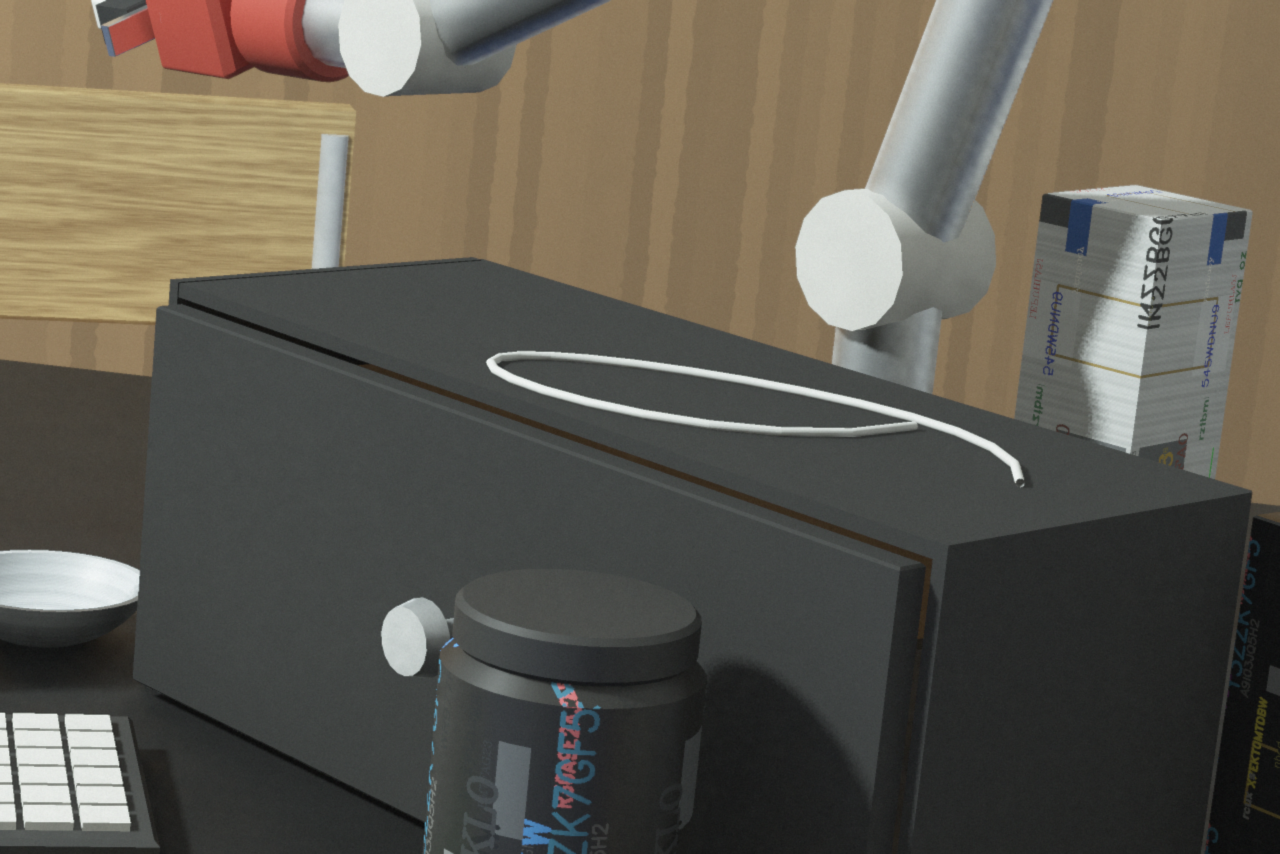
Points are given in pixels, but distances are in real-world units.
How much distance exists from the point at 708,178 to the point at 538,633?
3.538 m

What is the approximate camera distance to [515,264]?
444.7 cm

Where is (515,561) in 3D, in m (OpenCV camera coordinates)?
(-0.042, 0.046, 1.121)

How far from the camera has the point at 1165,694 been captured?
109.2cm

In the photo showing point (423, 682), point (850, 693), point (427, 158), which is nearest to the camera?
point (850, 693)

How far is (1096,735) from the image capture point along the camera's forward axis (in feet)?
3.510

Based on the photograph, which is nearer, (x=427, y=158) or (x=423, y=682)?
(x=423, y=682)

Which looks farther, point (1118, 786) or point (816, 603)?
point (1118, 786)

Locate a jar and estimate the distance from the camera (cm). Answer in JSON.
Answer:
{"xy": [566, 718], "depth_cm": 96.9}

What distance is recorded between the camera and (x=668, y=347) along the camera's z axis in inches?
48.75

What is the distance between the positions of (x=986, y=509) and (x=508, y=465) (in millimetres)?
172

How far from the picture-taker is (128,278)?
11.073 ft

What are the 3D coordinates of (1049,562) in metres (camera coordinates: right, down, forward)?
(0.128, 0.042, 1.031)

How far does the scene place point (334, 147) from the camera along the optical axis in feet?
11.092

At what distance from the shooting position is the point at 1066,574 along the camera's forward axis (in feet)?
3.406

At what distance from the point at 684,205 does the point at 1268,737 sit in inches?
133.65

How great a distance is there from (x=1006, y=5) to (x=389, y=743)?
43.6cm

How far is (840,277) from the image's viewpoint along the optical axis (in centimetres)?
144.9
